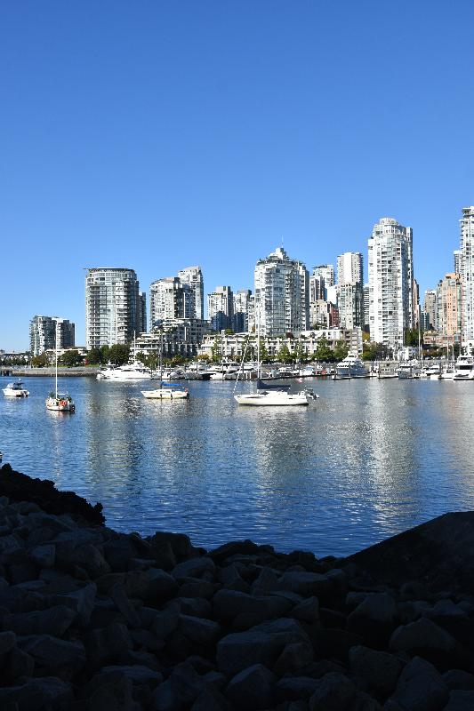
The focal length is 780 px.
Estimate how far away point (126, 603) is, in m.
6.980
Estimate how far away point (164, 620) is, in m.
6.688
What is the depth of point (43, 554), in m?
8.477
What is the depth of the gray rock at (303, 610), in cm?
709.0
